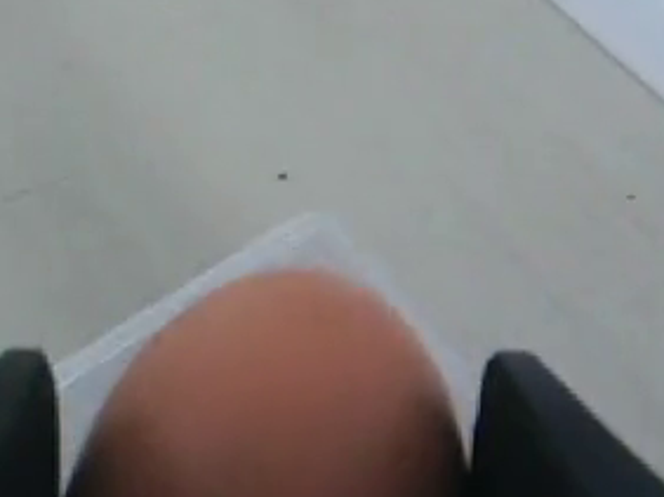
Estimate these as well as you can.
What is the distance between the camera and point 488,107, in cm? 46.9 centimeters
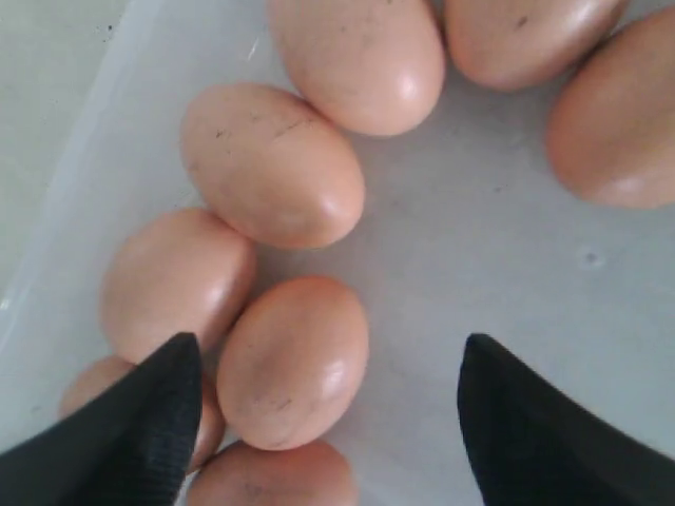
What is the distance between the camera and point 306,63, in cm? 13.6 centimeters
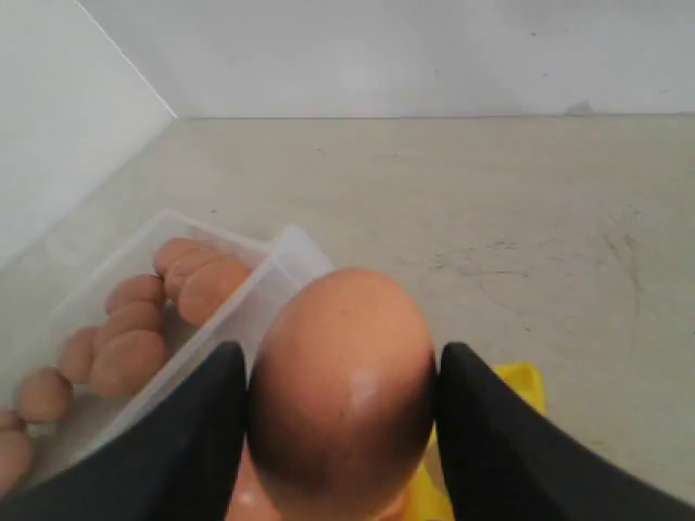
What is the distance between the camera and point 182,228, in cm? 48.7 centimeters
